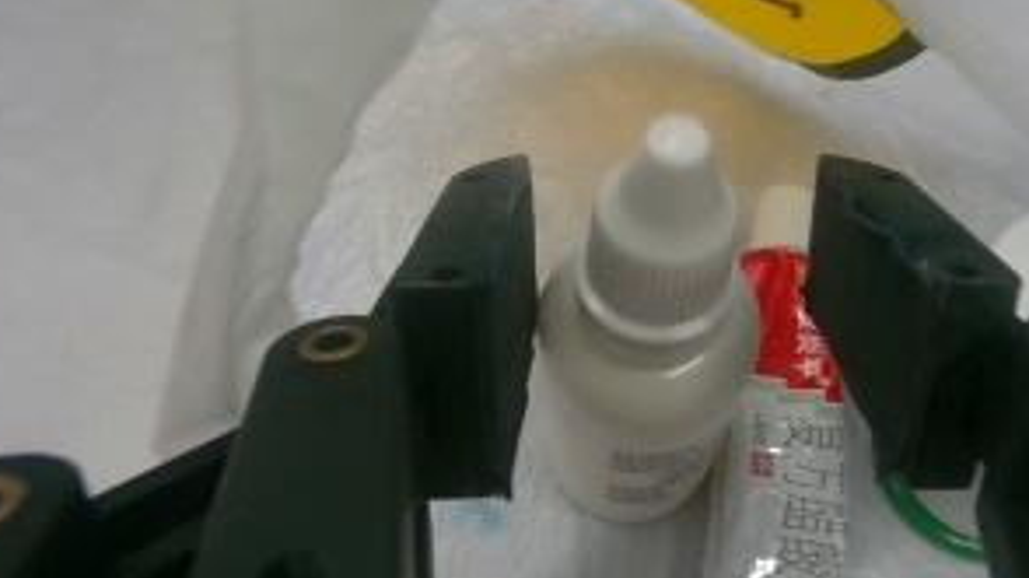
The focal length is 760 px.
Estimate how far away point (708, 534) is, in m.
0.128
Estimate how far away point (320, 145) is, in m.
0.170
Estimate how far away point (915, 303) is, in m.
0.082
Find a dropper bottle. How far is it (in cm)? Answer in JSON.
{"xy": [645, 359], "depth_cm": 9.4}
